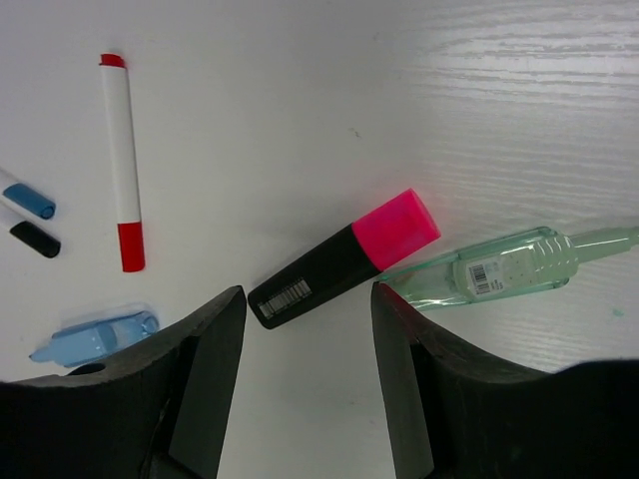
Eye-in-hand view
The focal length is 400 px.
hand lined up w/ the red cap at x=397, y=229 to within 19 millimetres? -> No
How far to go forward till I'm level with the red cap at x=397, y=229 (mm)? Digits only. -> 35
